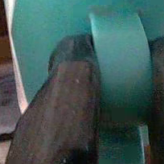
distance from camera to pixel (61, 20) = 10 cm
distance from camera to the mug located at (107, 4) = 9 cm
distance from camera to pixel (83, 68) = 7 cm
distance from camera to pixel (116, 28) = 8 cm
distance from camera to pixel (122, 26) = 8 cm
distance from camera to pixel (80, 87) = 7 cm
